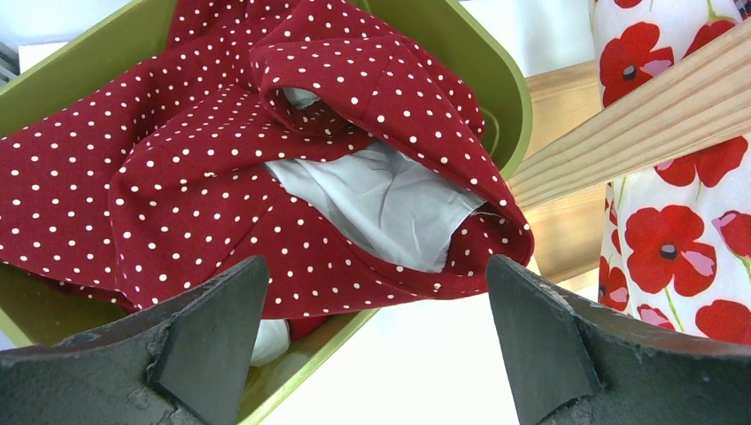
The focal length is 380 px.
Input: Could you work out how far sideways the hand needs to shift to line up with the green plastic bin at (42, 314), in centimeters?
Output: Roughly 22.3 cm left for the green plastic bin at (42, 314).
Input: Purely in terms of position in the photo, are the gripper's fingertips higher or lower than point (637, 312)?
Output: The gripper's fingertips are higher in the photo.
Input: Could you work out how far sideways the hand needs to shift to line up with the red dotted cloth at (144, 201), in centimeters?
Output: Roughly 11.7 cm left for the red dotted cloth at (144, 201).
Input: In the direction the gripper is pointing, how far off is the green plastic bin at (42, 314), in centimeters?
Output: Around 3.0 cm to go.
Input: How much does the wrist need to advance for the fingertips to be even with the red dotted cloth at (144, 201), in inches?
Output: 1.9 in forward.
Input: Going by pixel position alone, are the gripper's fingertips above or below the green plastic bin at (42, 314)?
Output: The gripper's fingertips appear above the green plastic bin at (42, 314) in the image.
